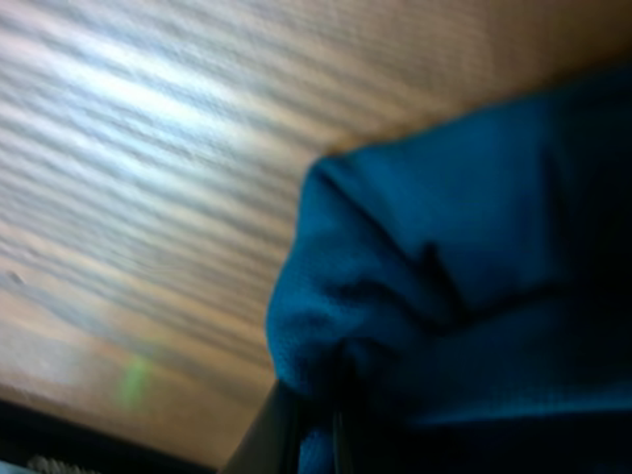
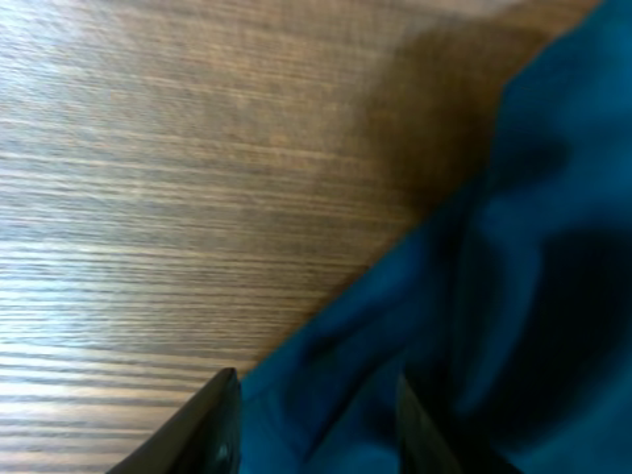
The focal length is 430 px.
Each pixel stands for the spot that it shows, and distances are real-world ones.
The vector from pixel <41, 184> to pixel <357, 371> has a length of 117 mm.
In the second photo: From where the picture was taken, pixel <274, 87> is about 123 mm away.
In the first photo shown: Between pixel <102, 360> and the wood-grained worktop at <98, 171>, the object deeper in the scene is pixel <102, 360>.
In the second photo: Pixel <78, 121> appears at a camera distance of 118 mm.
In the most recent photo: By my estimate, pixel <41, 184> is 122 mm from the camera.
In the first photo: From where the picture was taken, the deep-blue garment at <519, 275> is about 101 mm away.
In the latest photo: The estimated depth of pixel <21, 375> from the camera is 141 mm.
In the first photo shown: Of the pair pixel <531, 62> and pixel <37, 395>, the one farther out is pixel <37, 395>.
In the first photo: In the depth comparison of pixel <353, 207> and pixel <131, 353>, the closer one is pixel <353, 207>.
